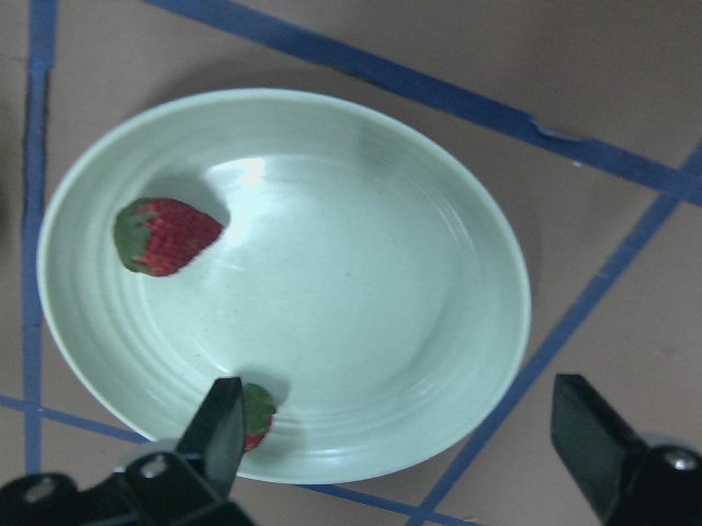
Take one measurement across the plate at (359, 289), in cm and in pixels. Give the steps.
Physical size ~ 18.8 cm
Edge pixels: (56, 192), (513, 375)
Size in the image = sqrt((513 - 56)**2 + (375 - 192)**2) = 492 px
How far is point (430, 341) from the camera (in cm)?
23.1
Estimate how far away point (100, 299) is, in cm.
22.3
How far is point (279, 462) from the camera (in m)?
0.266
